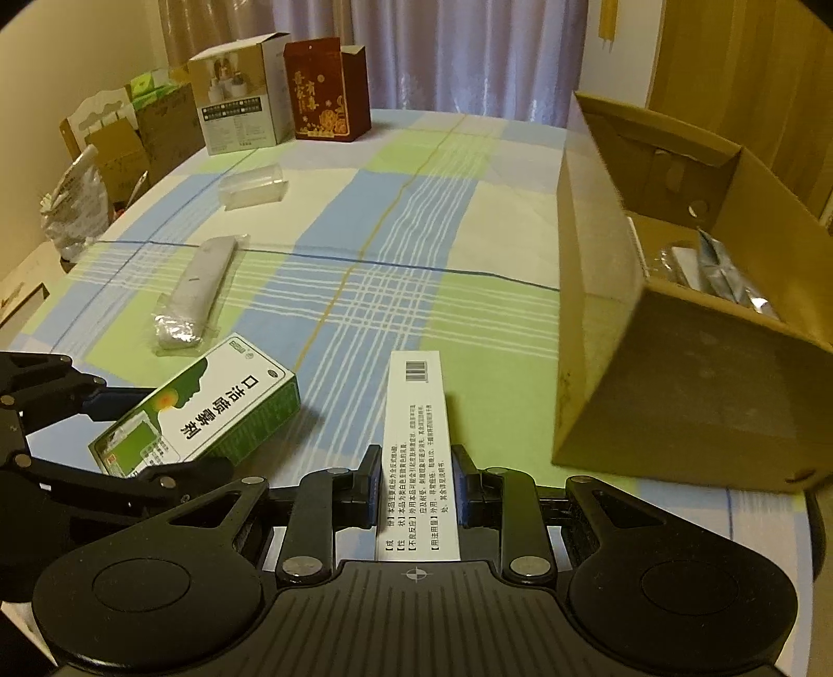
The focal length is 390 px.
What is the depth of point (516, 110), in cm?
122.8
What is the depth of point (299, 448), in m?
0.213
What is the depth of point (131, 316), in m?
0.289
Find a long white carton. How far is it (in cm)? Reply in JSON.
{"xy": [416, 447], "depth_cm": 12.3}
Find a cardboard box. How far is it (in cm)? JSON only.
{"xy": [677, 364], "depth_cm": 12.2}
